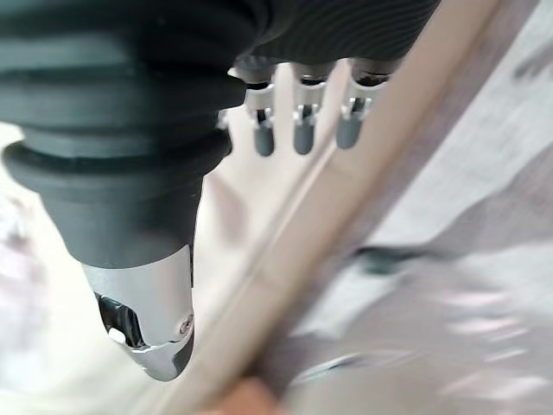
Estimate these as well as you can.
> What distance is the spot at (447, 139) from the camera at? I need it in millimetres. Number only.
509
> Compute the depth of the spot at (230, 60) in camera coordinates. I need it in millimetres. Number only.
62
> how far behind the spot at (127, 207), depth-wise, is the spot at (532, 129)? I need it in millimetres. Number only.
417
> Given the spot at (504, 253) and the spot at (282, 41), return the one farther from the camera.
spot at (504, 253)
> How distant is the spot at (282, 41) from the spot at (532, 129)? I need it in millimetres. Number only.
624
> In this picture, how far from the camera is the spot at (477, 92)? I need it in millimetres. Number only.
487
